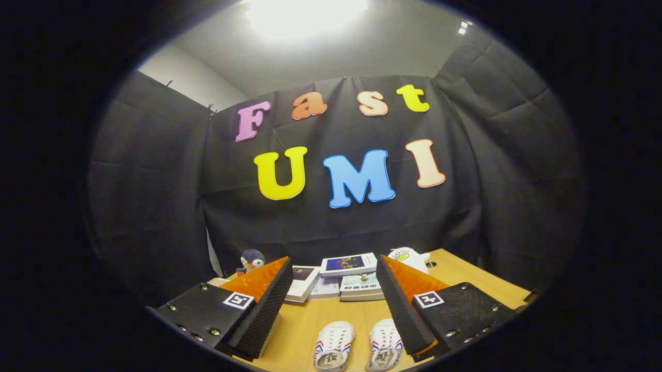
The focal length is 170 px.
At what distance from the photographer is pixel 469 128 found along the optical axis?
744mm

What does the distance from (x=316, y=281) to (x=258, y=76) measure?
254.9 centimetres

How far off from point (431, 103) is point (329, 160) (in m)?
0.835

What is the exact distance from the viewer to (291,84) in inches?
71.32

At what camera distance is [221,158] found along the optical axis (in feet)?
3.229

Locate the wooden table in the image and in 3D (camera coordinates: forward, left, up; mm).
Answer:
(465, 274), at (431, -497, -359)

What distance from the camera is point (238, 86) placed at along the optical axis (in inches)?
63.81

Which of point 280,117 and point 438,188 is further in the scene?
point 280,117

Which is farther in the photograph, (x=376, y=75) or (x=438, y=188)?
(x=376, y=75)

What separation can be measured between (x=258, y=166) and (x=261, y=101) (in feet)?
1.982

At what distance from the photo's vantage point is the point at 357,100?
933mm

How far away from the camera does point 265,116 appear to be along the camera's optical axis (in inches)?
38.97

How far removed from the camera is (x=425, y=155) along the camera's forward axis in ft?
2.781

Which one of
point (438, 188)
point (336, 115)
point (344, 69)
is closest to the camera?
point (438, 188)

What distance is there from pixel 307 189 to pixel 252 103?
90.8 centimetres

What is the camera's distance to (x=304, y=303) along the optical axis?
483mm

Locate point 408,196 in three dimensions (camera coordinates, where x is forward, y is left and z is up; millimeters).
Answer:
(856, -388, -24)

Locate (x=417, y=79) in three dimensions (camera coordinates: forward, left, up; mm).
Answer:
(901, -625, 999)
